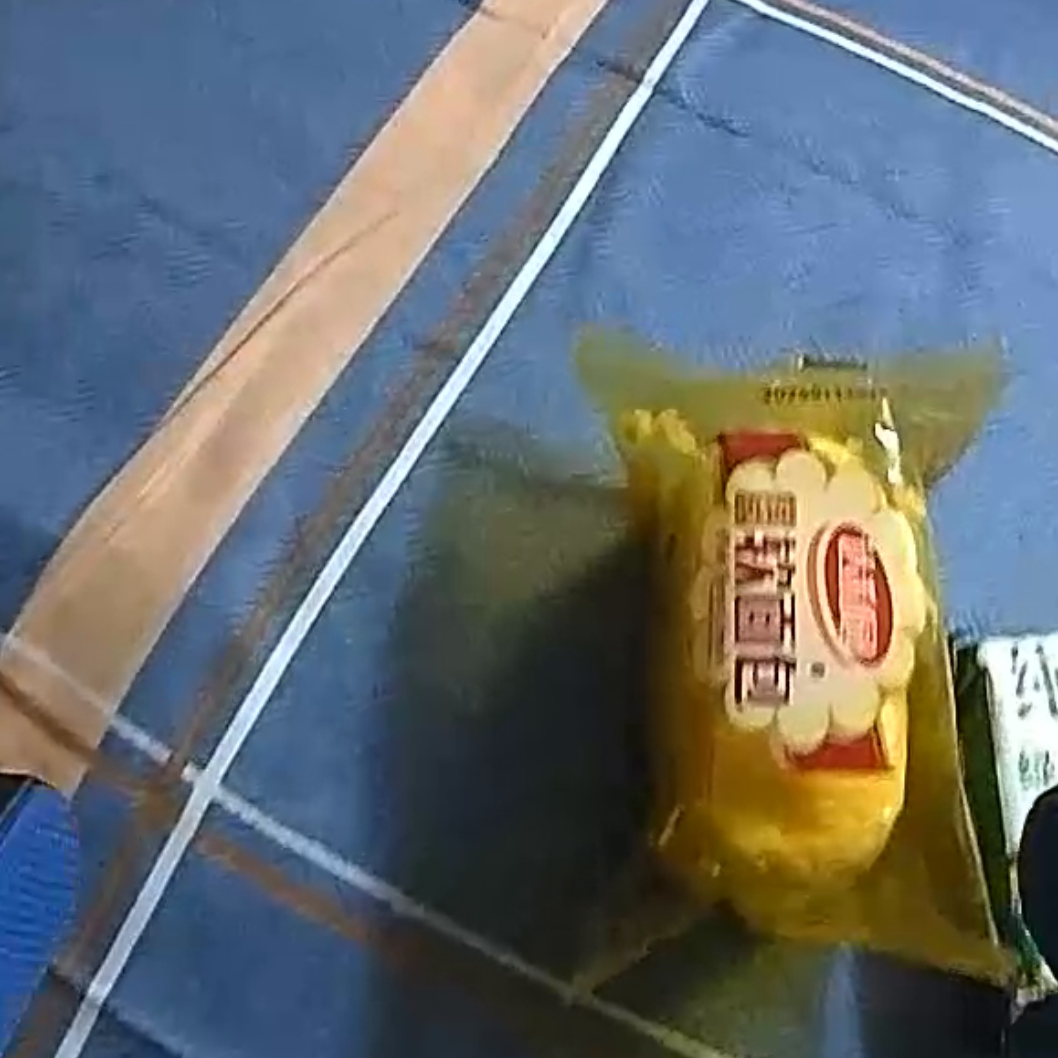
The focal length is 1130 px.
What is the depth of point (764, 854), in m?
0.15
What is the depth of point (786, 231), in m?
0.24
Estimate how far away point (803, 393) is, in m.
0.17
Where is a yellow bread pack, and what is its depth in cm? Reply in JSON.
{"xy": [804, 757], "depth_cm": 14.8}
